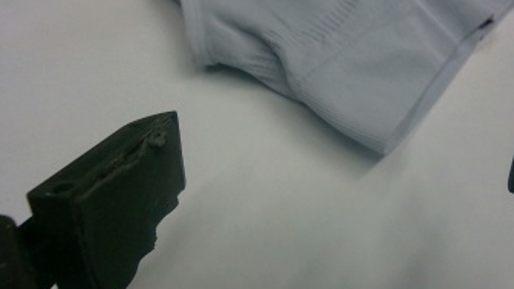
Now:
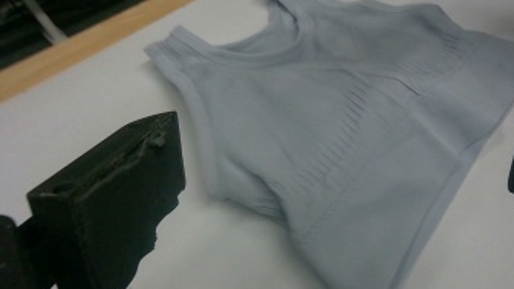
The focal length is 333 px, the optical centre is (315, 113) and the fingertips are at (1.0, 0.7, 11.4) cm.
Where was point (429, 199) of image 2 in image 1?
[431, 72]
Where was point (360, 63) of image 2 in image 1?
out of view
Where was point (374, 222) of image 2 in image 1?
[377, 78]
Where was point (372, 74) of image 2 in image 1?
out of view
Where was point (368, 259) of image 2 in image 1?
[372, 105]
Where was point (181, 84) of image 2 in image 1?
out of view
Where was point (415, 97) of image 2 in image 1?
out of view
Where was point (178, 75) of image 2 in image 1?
out of view
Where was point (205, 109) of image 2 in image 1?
out of view
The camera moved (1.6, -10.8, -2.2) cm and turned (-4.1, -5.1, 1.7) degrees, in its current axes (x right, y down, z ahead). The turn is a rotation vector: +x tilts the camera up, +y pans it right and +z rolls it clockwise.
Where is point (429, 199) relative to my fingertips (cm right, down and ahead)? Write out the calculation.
Match in image 1: (431, 72)
Lens distortion: small
Corrected for the turn = (431, 72) rotated by (4.1, 5.1, -1.7) degrees = (465, 42)
Parallax in y = 42 - 199 = -157 px
Pixels from centre = 42 - 113 = -71 px
Depth = (focal length * move down - pixels from centre * move ahead) / parallax = (333 * (-10.8) - (-71) * (-2.2)) / (-157) = (-3596.4 - 156.2) / (-157) = -3752.6 / (-157) = 23.9 cm
Right of the camera = (x - centre x) * depth / focal length = (429 - 315) * 23.9 / 333 = 8.2 cm
Down from the camera = (y - centre y) * depth / focal length = (199 - 113) * 23.9 / 333 = 6.2 cm
From the fingertips = (right, down, depth) - fingertips = (8.2, 6.2, 23.9) - (1.0, 0.7, 11.4) = (7.2, 5.5, 12.5) cm
Between the fingers? no
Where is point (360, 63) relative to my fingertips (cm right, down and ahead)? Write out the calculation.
Match in image 1: out of view, so can't triangulate
Depth: about 28.1 cm
Right of the camera = (x - centre x) * depth / focal length = (360 - 315) * 28.1 / 333 = 3.8 cm
Down from the camera = (y - centre y) * depth / focal length = (63 - 113) * 28.1 / 333 = -4.2 cm
From the fingertips = (right, down, depth) - fingertips = (3.8, -4.2, 28.1) - (1.0, 0.7, 11.4) = (2.8, -4.9, 16.7) cm
Between the fingers? no
